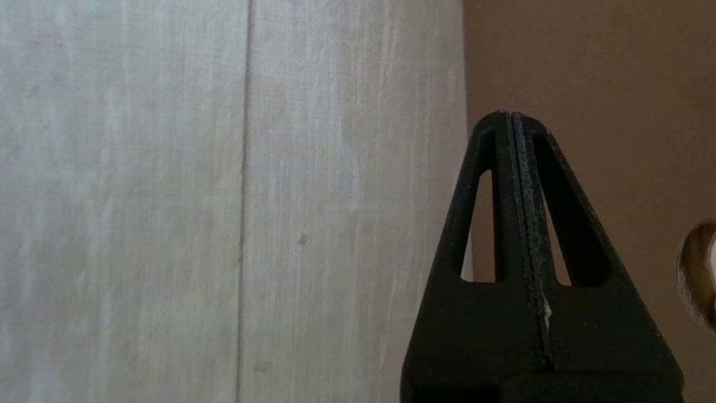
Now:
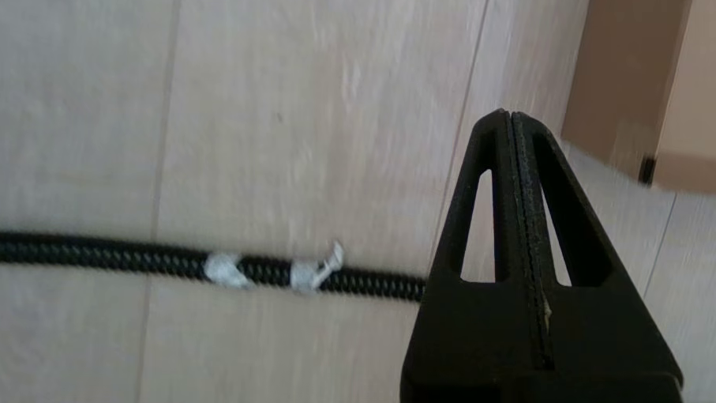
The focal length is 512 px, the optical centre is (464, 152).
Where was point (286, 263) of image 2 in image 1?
out of view
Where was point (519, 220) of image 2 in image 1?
on the gripper
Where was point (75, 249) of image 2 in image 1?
out of view
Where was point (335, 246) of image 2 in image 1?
out of view
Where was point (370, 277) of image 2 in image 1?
out of view
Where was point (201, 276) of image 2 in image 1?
out of view
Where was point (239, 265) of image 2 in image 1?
out of view
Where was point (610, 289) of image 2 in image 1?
on the gripper
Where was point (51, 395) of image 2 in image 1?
out of view
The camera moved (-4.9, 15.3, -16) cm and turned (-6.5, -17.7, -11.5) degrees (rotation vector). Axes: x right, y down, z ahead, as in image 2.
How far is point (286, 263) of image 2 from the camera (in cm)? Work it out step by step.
Same point in image 1: out of view, so can't triangulate
Depth by eye ~ 37.0 cm
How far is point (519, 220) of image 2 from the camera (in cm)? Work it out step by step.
Same point in image 1: it moves with the camera, so can't triangulate
Depth by eye ~ 8.9 cm
